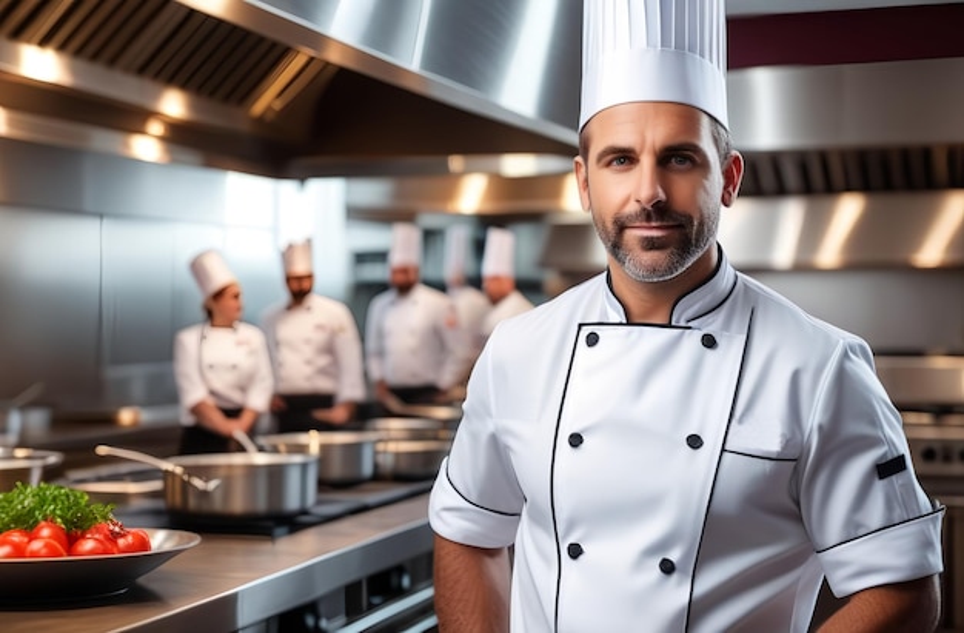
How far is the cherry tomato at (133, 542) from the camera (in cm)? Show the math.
Edge pixels: (115, 541), (150, 541)
Actual size ≈ 5.4 cm
Size in pixels = 150 - 115 = 35 px
Focal length ≈ 1460 px
Distance = focal length × actual size / size in pixels = 1460 × 5.4 / 35 = 225.3 cm
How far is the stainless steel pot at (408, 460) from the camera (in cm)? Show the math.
Edge pixels: (375, 455), (446, 455)
Actual size ≈ 18.4 cm
Size in pixels = 446 - 375 = 71 px
Distance = focal length × actual size / size in pixels = 1460 × 18.4 / 71 = 378.4 cm
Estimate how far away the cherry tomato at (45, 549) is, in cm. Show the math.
Edge pixels: (24, 550), (66, 551)
Actual size ≈ 6.1 cm
Size in pixels = √((66 - 24)² + (551 - 550)²) = 42 px
Distance = focal length × actual size / size in pixels = 1460 × 6.1 / 42 = 212.0 cm
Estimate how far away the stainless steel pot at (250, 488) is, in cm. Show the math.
Edge pixels: (164, 485), (317, 485)
Actual size ≈ 29.7 cm
Size in pixels = 317 - 164 = 153 px
Distance = focal length × actual size / size in pixels = 1460 × 29.7 / 153 = 283.4 cm
